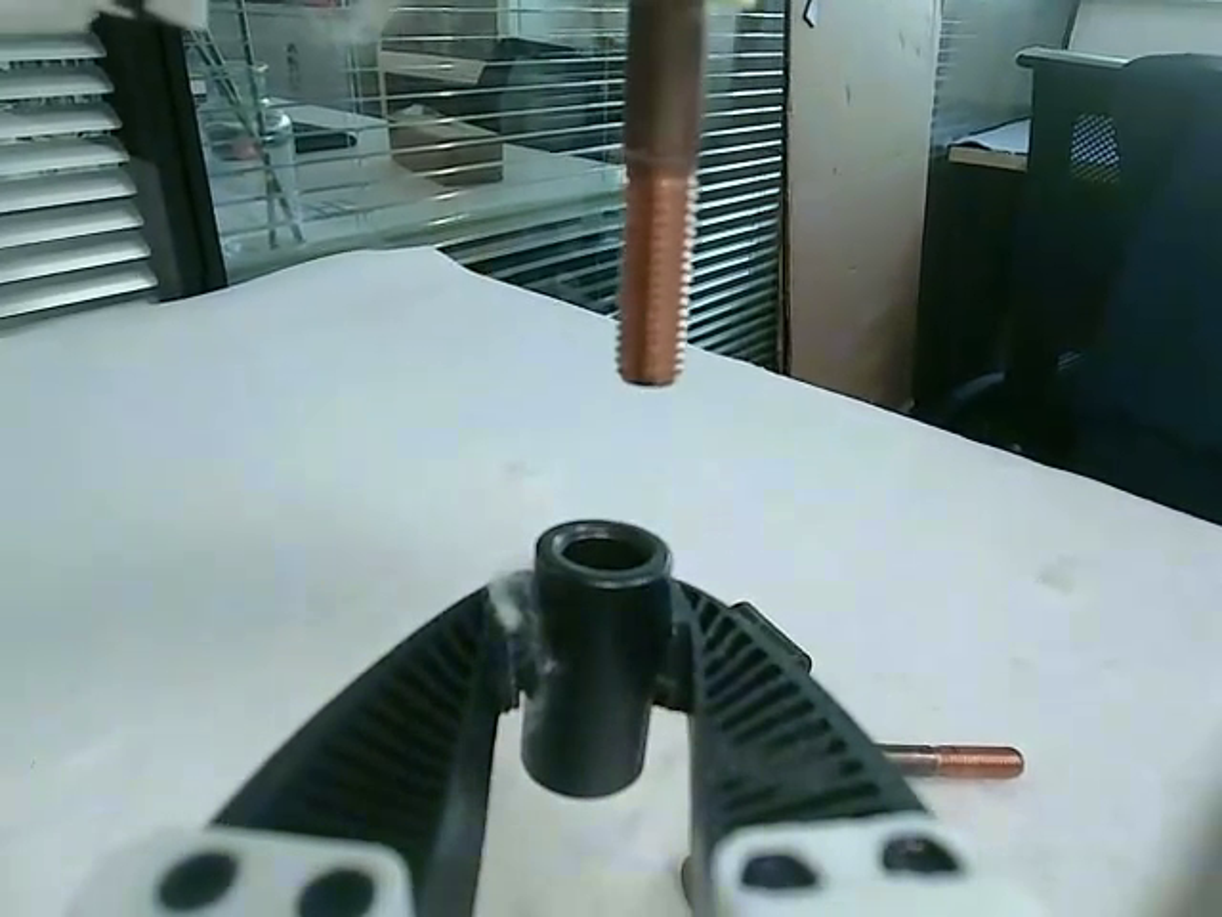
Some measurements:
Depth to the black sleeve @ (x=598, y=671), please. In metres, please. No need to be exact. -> 0.12 metres.
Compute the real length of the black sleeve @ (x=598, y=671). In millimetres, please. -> 40 millimetres.
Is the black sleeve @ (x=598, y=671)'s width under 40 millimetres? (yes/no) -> Yes.
